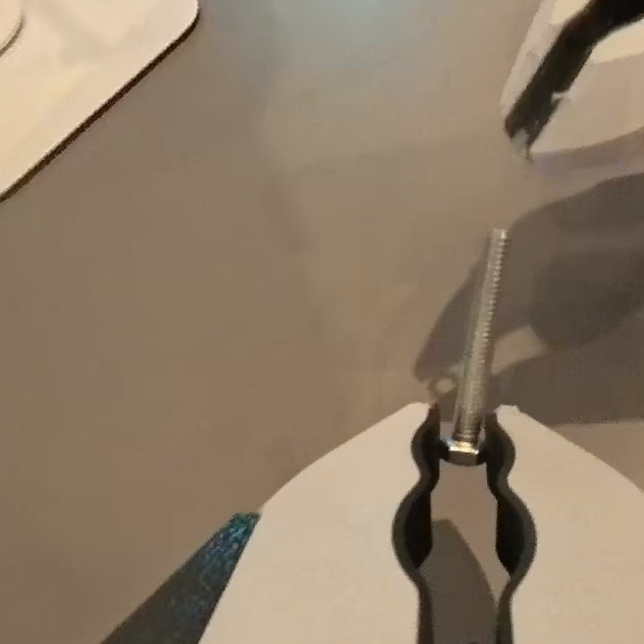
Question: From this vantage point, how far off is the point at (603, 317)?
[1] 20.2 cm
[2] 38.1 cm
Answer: 1

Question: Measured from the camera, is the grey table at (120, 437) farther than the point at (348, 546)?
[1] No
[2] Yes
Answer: 2

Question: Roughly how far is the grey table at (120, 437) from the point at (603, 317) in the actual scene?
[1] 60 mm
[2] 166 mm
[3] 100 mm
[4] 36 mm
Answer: 2

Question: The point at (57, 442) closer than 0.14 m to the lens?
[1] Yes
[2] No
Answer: 2

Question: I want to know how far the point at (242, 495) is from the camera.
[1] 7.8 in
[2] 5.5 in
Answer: 1

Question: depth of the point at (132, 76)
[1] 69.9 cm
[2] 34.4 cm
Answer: 2

